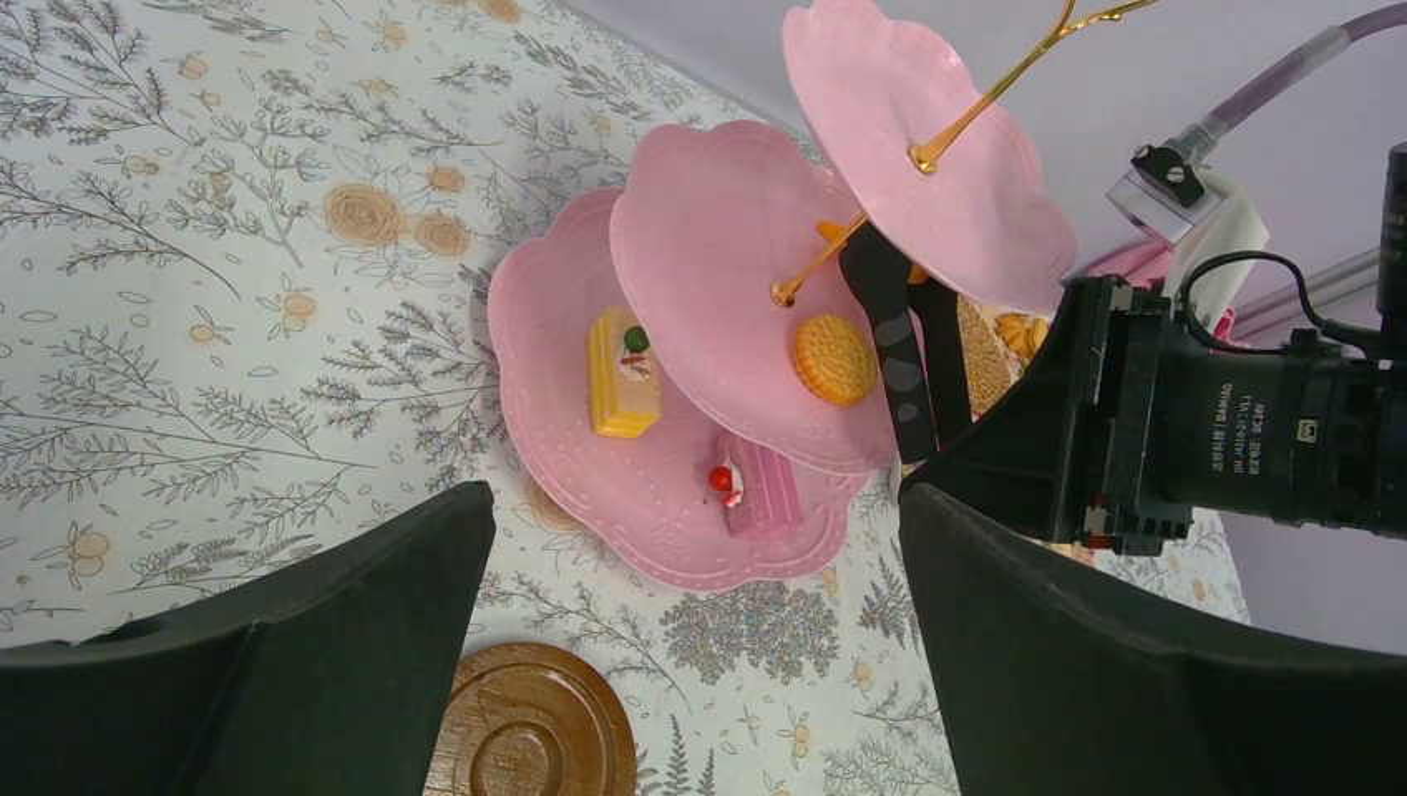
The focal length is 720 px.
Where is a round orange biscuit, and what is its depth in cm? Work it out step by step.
Location: (832, 359)
Edges: (800, 326), (868, 394)
Span in pixels = sqrt((868 - 800)**2 + (394 - 326)**2) = 96 px
Physical span ~ 4.7 cm
Depth = focal length * physical span / span in pixels = 720 * 4.7 / 96 = 35.2 cm
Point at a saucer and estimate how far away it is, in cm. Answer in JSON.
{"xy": [533, 730], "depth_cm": 31.7}
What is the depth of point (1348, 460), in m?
0.213
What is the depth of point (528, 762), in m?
0.312
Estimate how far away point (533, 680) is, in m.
0.323
